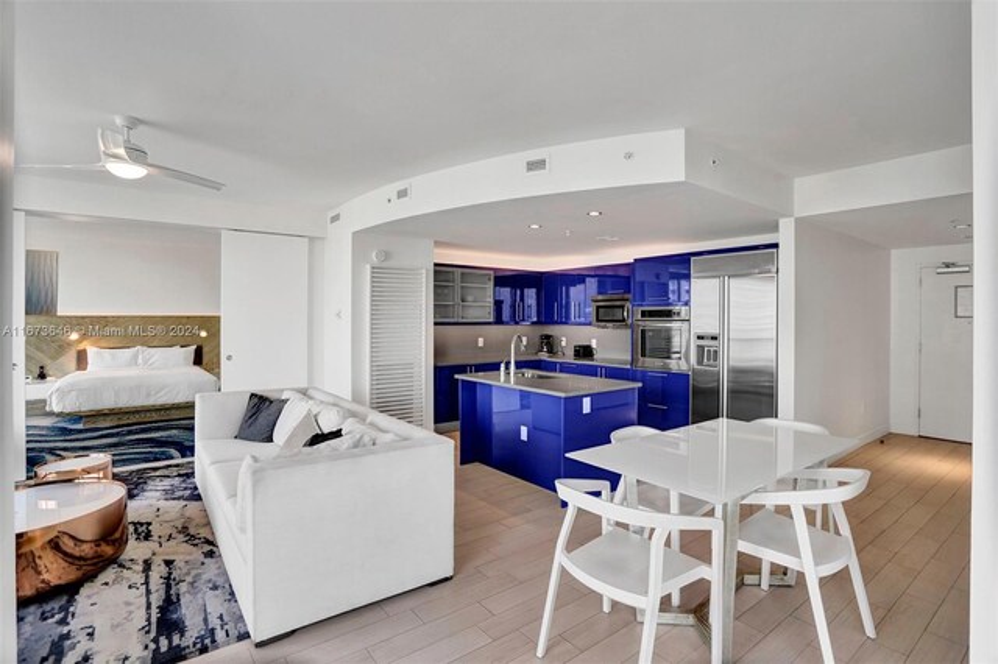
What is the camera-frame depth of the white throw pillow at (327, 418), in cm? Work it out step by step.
Edges: (313, 413), (344, 413)
Physical span across the view ≈ 21.3 cm
Span in the image = 344 - 313 = 31 px
Focal length ≈ 500 px
Distance = focal length × physical span / span in the image = 500 × 21.3 / 31 = 343.5 cm
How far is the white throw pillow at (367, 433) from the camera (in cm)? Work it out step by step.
Edges: (344, 421), (400, 440)
Physical span across the view ≈ 33.4 cm
Span in the image = √((400 - 344)² + (440 - 421)²) = 59 px
Distance = focal length × physical span / span in the image = 500 × 33.4 / 59 = 283.1 cm
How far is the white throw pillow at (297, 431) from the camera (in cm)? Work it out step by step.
Edges: (282, 451), (315, 417)
Physical span across the view ≈ 30.4 cm
Span in the image = √((315 - 282)² + (451 - 417)²) = 47 px
Distance = focal length × physical span / span in the image = 500 × 30.4 / 47 = 323.4 cm
